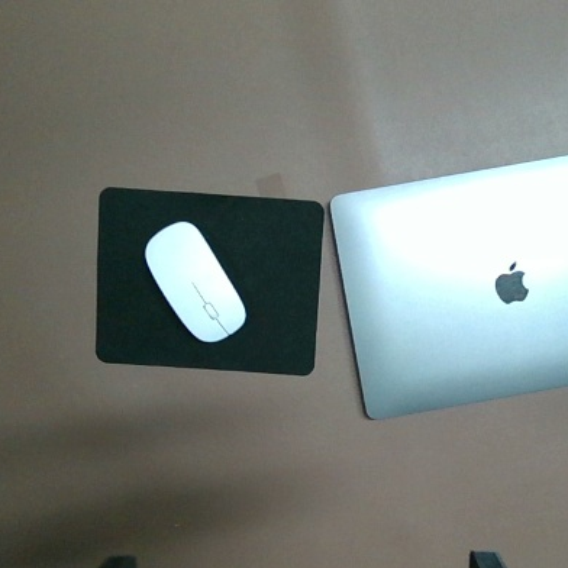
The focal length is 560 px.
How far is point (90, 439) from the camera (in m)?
0.54
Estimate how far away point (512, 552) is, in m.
0.56
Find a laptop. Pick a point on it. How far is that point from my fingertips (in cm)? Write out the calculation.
Where the fingertips would meet: pixel (306, 566), depth ≈ 16.4 cm
Laptop: pixel (506, 281), depth ≈ 52.0 cm
Forward = object depth - fingertip depth = 52.0 - 16.4 = 35.6 cm
Right of the fingertips ≈ 16.3 cm
Down from the fingertips ≈ -12.9 cm
Total distance = √(forward² + right² + down²) = √(35.6² + 16.3² + (-12.9)²) = 41.2 cm
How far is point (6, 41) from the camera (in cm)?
49.5
